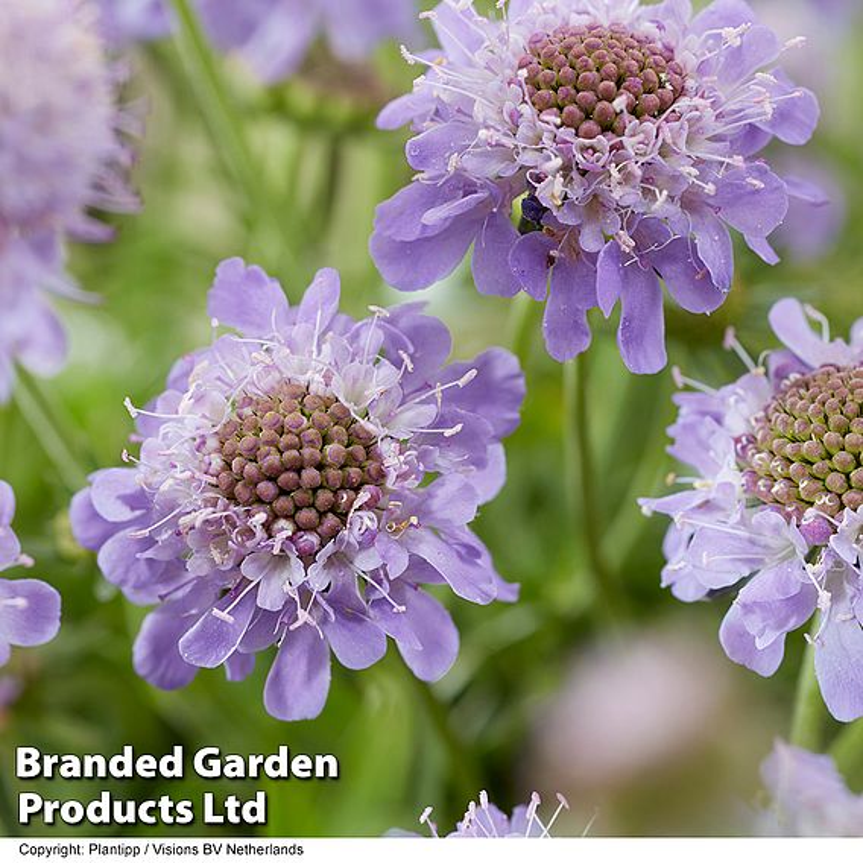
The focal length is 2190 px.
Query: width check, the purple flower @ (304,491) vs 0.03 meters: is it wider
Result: Yes.
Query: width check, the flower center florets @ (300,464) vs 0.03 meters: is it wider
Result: No.
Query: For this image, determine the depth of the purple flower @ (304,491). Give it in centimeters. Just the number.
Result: 21.0
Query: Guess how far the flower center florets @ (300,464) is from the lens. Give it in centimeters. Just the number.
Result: 21.0
